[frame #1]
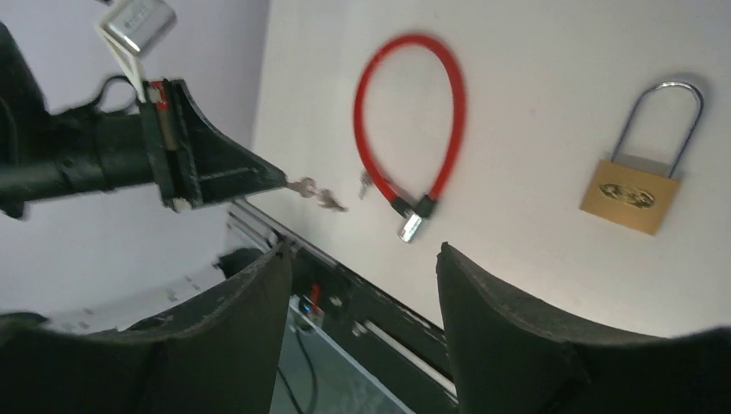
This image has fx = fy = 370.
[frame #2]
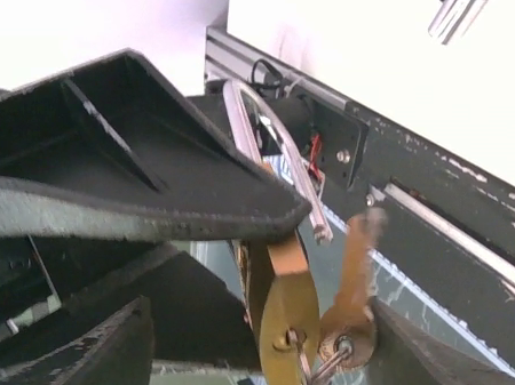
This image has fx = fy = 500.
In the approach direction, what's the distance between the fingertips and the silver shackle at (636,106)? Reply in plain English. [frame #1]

Roughly 16.8 centimetres ahead of the tips.

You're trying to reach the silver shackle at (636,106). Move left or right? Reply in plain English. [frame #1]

I'd say right.

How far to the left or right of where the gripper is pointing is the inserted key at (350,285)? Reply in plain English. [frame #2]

Estimate: 2.3 centimetres to the right.

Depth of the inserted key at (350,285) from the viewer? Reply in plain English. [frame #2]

12.0 centimetres, roughly.

